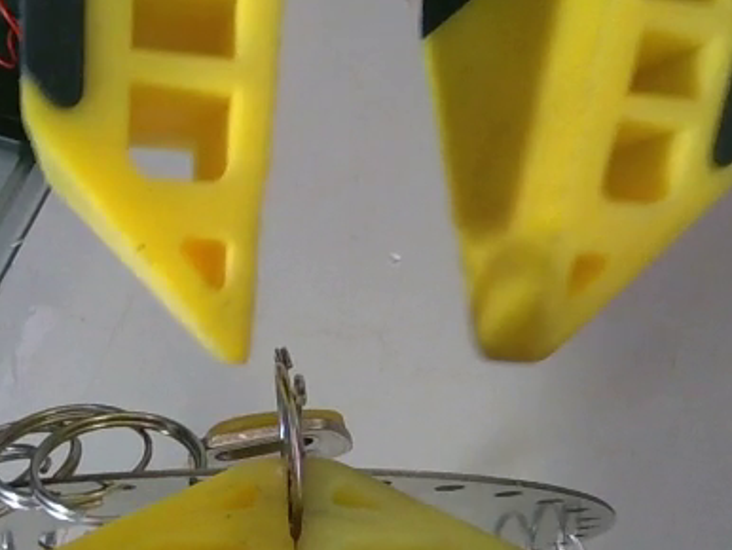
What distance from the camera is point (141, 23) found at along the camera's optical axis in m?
0.076

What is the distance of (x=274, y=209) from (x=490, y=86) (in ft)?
0.815

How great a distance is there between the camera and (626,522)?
318mm

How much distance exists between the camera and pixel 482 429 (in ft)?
1.060

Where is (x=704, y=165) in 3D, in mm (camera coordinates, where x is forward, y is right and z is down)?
(99, 43, -14)

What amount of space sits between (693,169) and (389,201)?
274 millimetres

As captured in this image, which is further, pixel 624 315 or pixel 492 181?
pixel 624 315

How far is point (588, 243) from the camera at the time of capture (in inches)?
3.79

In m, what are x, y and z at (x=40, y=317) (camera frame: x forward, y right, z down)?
(0.302, -0.137, 0.018)

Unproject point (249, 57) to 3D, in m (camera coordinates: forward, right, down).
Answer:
(0.076, -0.012, -0.023)

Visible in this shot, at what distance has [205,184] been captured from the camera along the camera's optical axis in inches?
3.07

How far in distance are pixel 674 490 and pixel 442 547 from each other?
290 millimetres

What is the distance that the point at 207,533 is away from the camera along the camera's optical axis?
0.072 m

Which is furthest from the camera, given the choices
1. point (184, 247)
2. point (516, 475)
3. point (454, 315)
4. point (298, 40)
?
point (298, 40)

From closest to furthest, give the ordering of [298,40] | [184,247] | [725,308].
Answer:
[184,247] < [725,308] < [298,40]

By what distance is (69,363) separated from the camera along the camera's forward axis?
29.6 cm

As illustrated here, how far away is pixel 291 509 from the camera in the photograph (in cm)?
7.8

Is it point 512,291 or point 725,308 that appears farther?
point 725,308

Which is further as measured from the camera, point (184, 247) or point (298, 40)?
point (298, 40)

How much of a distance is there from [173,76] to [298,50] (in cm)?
34.9

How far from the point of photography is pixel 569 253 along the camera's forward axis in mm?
96

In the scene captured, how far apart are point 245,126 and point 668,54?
0.179 ft
